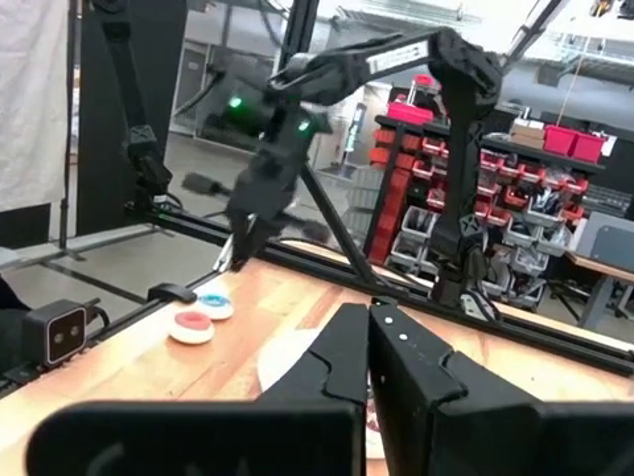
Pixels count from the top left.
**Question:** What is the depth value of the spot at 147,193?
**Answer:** about 83.5 cm

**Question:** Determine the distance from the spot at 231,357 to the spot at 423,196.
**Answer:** about 185.9 cm

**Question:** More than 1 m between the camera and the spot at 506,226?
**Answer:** yes

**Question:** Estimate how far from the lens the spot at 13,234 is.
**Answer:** about 211.4 cm

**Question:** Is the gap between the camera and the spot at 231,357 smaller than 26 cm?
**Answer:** no

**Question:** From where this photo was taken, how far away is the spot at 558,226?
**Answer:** about 192.6 cm

